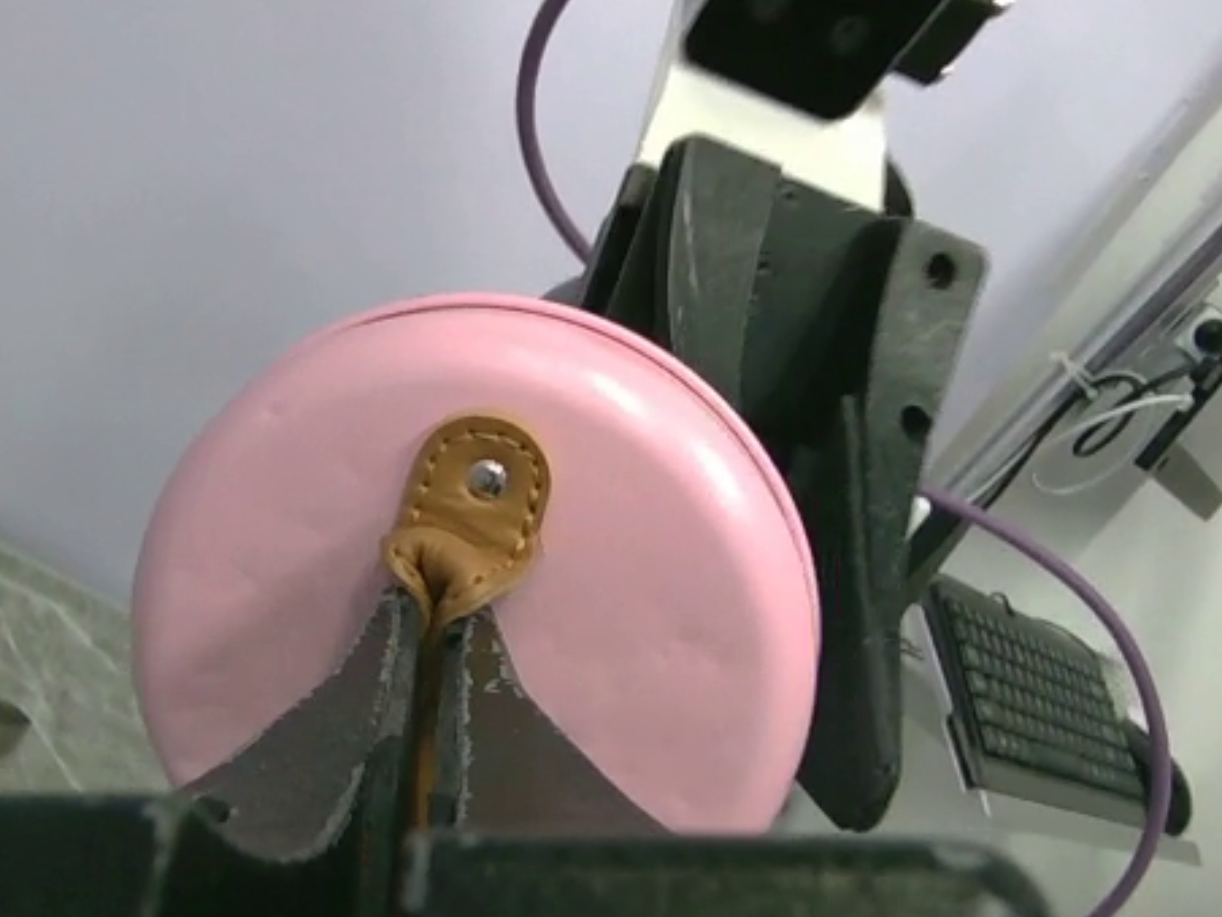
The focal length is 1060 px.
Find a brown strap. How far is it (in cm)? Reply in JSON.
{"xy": [463, 542], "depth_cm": 14.4}
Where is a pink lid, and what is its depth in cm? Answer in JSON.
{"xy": [661, 628], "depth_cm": 15.2}
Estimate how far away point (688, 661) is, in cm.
15.3
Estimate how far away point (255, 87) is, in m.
0.699
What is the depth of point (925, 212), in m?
0.788
